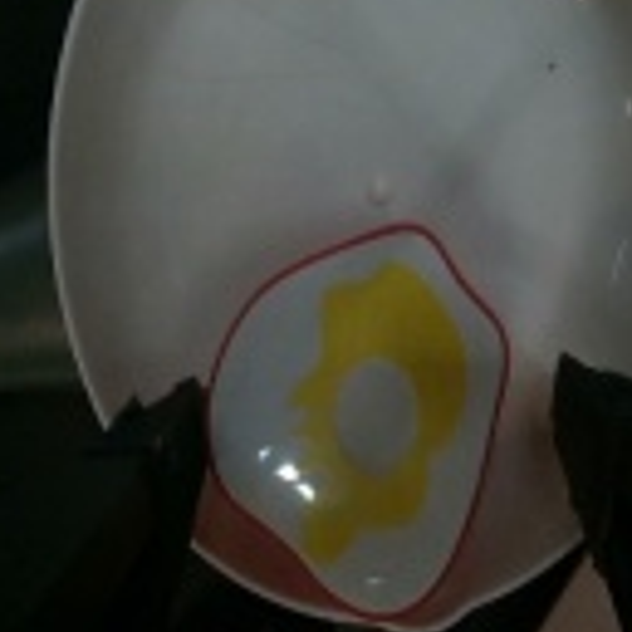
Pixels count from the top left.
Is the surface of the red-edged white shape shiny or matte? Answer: It is shiny, with bright glints of light on it.
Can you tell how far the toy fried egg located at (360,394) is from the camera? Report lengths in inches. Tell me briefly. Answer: Looks like 5.8 in.
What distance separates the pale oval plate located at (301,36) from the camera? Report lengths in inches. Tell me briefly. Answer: Maybe 5.8 in.
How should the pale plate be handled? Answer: Hold it gently and keep it level
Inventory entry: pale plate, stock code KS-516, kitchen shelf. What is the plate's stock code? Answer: KS-516
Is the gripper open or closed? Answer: It is open
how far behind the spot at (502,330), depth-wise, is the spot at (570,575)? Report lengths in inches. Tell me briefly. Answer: Around 1.0 in deeper.
